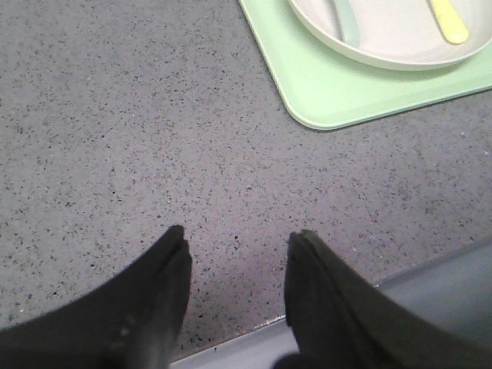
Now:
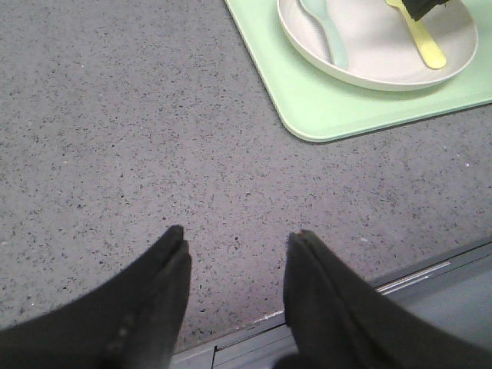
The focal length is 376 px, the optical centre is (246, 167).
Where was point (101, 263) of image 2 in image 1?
[92, 266]
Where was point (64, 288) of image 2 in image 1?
[55, 293]
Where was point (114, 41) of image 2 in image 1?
[101, 16]
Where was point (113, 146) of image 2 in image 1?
[103, 136]
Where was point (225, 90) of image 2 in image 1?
[224, 71]
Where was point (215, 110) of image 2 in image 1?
[213, 94]
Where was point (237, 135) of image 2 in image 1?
[237, 123]
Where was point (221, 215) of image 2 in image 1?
[219, 212]
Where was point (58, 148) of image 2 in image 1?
[44, 140]
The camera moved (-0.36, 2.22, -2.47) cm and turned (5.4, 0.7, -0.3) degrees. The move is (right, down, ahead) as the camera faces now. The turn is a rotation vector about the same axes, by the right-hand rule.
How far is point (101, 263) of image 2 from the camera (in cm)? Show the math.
In image 1: (92, 266)
Lens distortion: small
Without the rotation = (92, 266) rotated by (-5.4, -0.7, 0.3) degrees = (81, 305)
Disparity in y = 305 - 263 = 42 px
Pixels from centre = 305 - 167 = 138 px
Depth = (focal length × move down - pixels from centre × move ahead) / disparity = (376 × 2.22 - 138 × (-2.47)) / 42 = (834.72 - (-340.86)) / 42 = 1175.58 / 42 = 28.0 cm
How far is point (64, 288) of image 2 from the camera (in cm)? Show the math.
In image 1: (55, 293)
Lens distortion: small
Without the rotation = (55, 293) rotated by (-5.4, -0.7, 0.3) degrees = (41, 334)
Disparity in y = 334 - 288 = 46 px
Pixels from centre = 334 - 167 = 167 px
Depth = (focal length × move down - pixels from centre × move ahead) / disparity = (376 × 2.22 - 167 × (-2.47)) / 46 = (834.72 - (-412.49)) / 46 = 1247.21 / 46 = 27.1 cm
